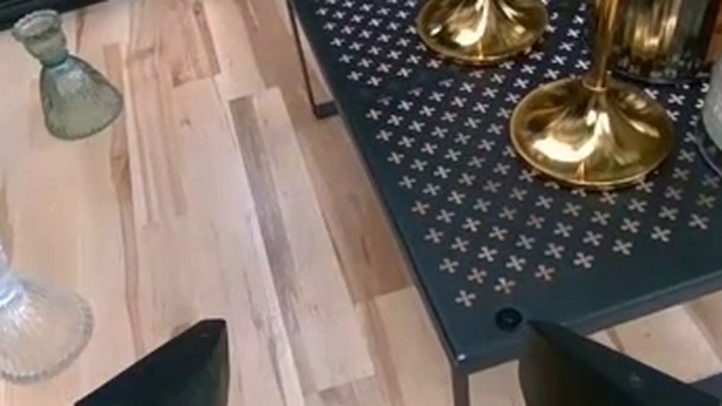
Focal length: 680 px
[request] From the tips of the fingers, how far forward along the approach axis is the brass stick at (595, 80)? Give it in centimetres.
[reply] 18.6
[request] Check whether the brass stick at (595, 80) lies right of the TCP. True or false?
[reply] true
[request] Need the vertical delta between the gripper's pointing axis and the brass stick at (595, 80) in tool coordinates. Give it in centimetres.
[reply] 1.6 up
